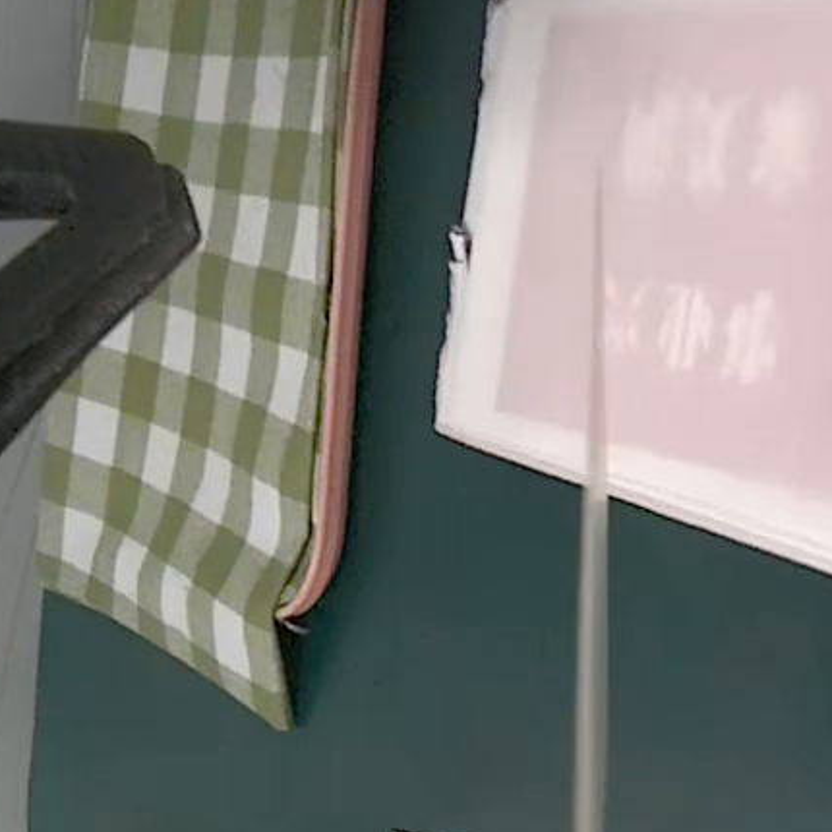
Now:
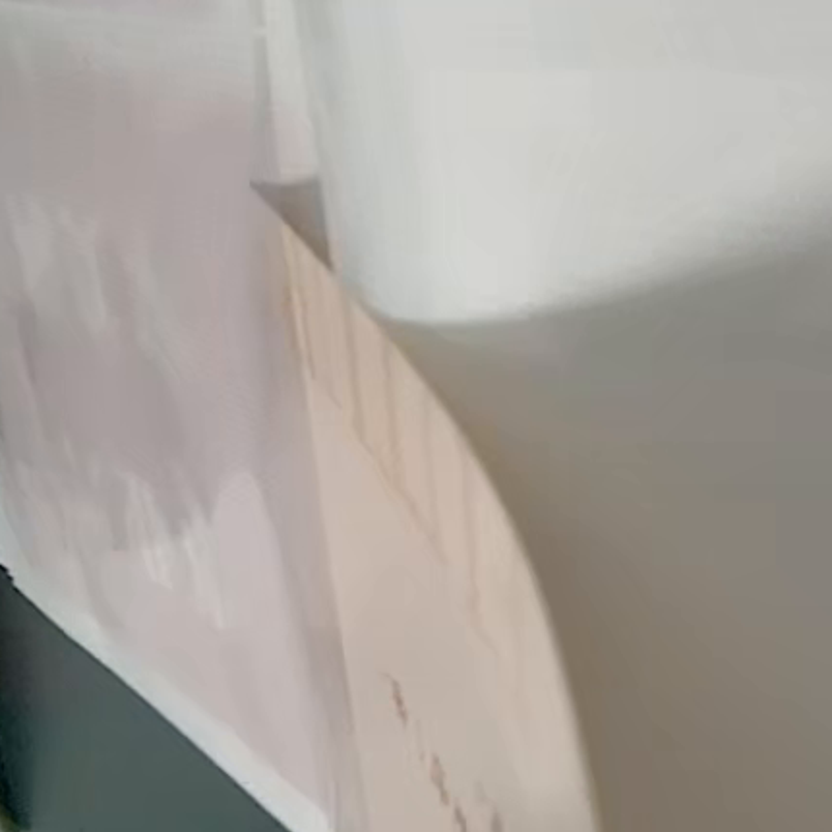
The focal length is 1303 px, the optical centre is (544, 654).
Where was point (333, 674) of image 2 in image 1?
out of view
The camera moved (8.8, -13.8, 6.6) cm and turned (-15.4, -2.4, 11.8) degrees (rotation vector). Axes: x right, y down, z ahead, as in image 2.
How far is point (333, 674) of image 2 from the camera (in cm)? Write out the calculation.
In image 1: out of view, so can't triangulate
Estimated depth ≈ 18.1 cm
